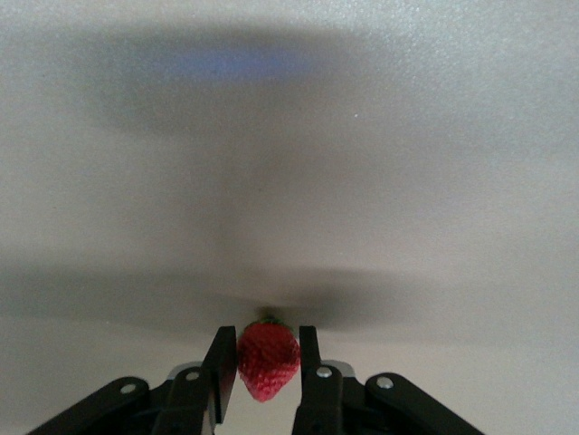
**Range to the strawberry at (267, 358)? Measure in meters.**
0.149

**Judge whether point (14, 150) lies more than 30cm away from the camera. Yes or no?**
no

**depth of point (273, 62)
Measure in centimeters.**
12.2

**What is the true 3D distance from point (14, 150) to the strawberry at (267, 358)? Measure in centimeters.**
13.4

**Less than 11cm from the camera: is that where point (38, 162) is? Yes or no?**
no

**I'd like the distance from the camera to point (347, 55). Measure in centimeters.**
12.0

